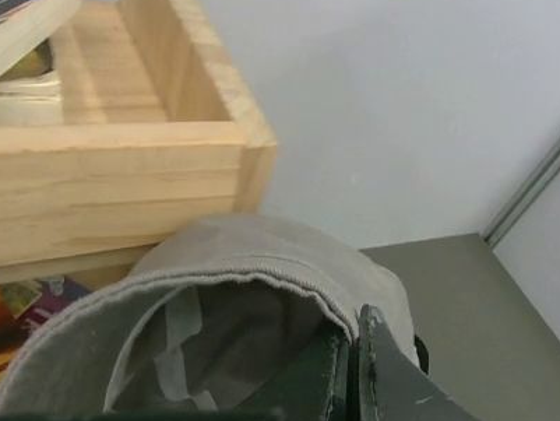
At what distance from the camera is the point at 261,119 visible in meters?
0.24

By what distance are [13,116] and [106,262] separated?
0.225ft

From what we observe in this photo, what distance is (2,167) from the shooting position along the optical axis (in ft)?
0.63

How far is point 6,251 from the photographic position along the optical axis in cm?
21.2

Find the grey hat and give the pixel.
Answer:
[232,290]

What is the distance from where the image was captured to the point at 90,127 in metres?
0.20

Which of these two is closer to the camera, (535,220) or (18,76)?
(18,76)

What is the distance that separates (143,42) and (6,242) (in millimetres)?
158

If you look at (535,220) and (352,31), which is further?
(535,220)

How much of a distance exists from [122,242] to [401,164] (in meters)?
0.62

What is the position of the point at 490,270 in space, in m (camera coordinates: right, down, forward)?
(0.406, 0.115, 1.004)

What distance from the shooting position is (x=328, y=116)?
0.66 m

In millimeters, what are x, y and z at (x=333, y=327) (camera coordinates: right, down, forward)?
(12, 26, 119)

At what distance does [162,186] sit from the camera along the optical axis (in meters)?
0.22

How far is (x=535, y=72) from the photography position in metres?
0.76

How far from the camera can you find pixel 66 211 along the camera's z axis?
0.696 feet

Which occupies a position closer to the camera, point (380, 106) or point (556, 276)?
point (380, 106)

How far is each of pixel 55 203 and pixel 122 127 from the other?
0.119 feet
